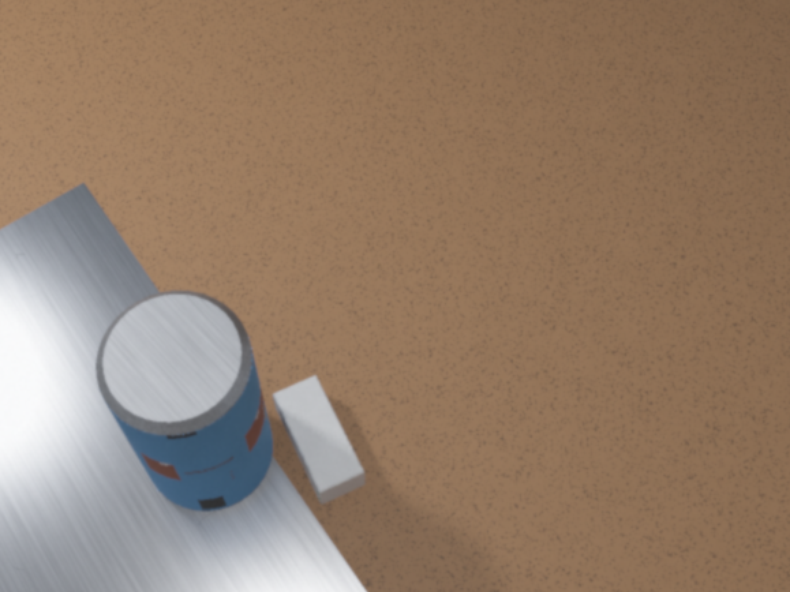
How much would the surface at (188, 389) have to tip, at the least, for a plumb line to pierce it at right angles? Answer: about 0 deg
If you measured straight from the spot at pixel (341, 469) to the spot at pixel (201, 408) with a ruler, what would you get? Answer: about 11.5 centimetres
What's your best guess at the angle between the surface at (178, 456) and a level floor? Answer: about 90 deg
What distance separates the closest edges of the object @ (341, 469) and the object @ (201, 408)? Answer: about 0.7 centimetres
